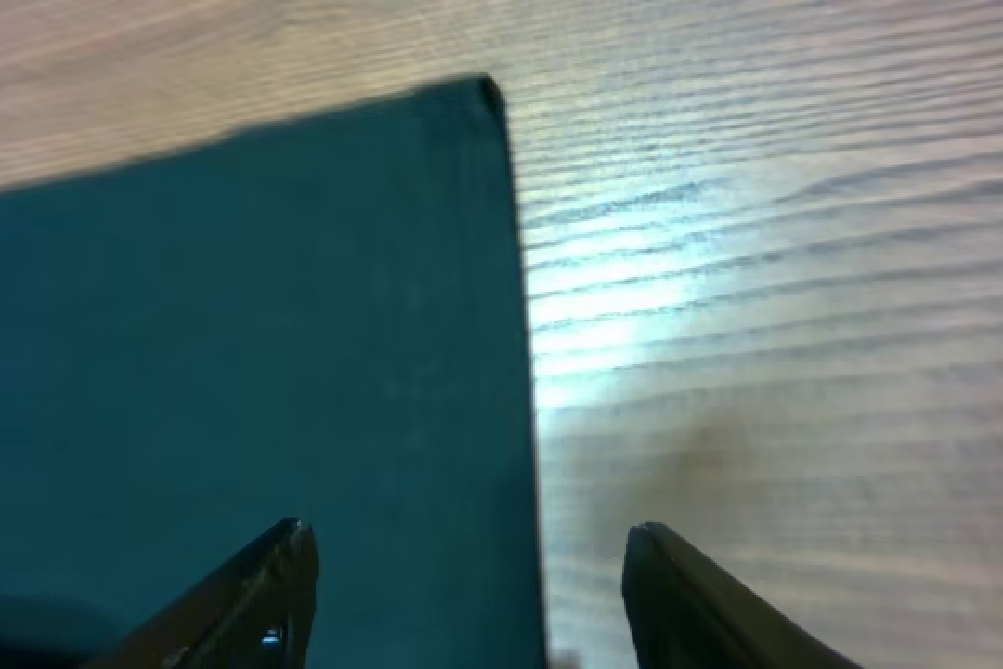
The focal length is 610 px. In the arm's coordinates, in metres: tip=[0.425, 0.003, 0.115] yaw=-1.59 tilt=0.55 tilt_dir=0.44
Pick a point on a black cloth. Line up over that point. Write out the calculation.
Black cloth: pixel (203, 333)
Going straight down, the gripper lands at: (556, 452)
Offset right in the picture ≈ -0.147 m
Offset up in the picture ≈ 0.042 m
Picture right, in the arm's axes = (cos(yaw), sin(yaw)) = (cos(-1.59), sin(-1.59)) = (-0.019, -1.000)
Picture up, in the arm's axes = (-sin(yaw), cos(yaw)) = (1.000, -0.019)
Move = offset right · picture right + offset up · picture up = -0.147 · (-0.019, -1.000) + 0.042 · (1.000, -0.019) = (0.045, 0.146) m
Goal = tip + move = (0.425, 0.003) + (0.045, 0.146) = (0.470, 0.149) m
Distance to move = √(0.045² + 0.146²) = 0.153 m
Lined up already (within 0.02 m)? 0.153 ≥ 0.02, so no
